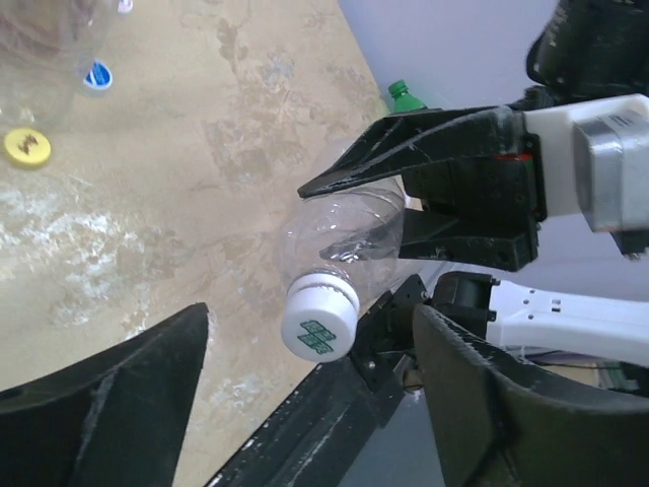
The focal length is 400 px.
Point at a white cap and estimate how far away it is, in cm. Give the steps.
Pixel: (322, 304)
Edge pixels: (313, 360), (328, 274)
Apparent size = √((328 - 313)² + (360 - 274)²) = 87 px
Actual size ≈ 3.5 cm
Depth = focal length · actual size / apparent size = 400 · 3.5 / 87 = 16.1 cm
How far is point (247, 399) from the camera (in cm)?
38.7
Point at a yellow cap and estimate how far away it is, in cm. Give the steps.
Pixel: (27, 149)
Edge pixels: (27, 128), (27, 168)
Apparent size = 168 - 128 = 40 px
Actual size ≈ 3.2 cm
Depth = focal length · actual size / apparent size = 400 · 3.2 / 40 = 32.0 cm
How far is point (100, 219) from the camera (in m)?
0.33
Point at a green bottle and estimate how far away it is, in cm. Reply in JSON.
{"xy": [407, 101], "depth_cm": 68.0}
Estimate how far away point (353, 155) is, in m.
0.26
